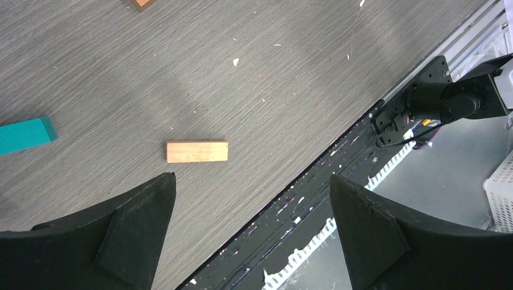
In a mirrored copy of the camera image, which side of the teal block seen at column 27, row 134 would the pale orange block seen at column 200, row 151 appear on: right or left?
Left.
With x increasing toward the image's left edge, which of the pale orange block seen at column 200, row 151 or the teal block seen at column 27, row 134 has the larger x?
The teal block.
